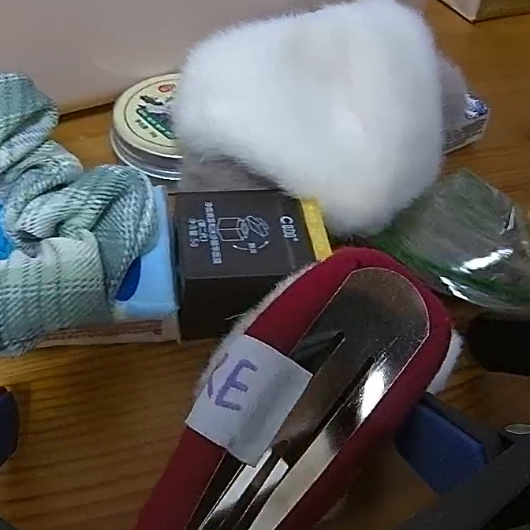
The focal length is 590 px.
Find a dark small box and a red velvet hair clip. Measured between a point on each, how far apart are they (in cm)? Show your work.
Dark small box: pixel (247, 256), depth ≈ 15.4 cm
Red velvet hair clip: pixel (326, 382), depth ≈ 11.8 cm
Gap in the image plane ≈ 2.9 cm
Depth gap = 15.4 − 11.8 = 3.6 cm
Straight-line distance = √(gap in the image plane² + depth gap²) = √(2.9² + 3.6²) = 4.6 cm
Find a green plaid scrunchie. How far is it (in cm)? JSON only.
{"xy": [3, 217], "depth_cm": 14.8}
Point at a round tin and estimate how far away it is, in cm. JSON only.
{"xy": [148, 118], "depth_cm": 20.7}
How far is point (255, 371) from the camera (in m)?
0.12
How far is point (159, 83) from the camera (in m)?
0.22
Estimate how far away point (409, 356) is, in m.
0.12
